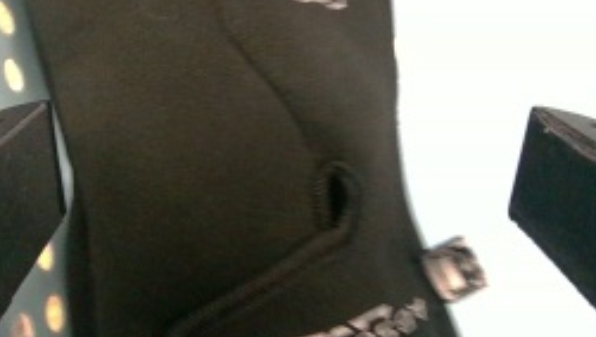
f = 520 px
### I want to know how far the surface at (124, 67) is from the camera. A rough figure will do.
~11 cm

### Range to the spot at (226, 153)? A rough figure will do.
~11 cm

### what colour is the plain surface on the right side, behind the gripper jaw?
white

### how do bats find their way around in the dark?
Most bats use echolocation, making calls and listening for the echoes.

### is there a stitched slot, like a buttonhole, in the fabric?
yes, there is

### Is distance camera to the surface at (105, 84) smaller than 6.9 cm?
No

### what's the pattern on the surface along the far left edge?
light yellowish dots

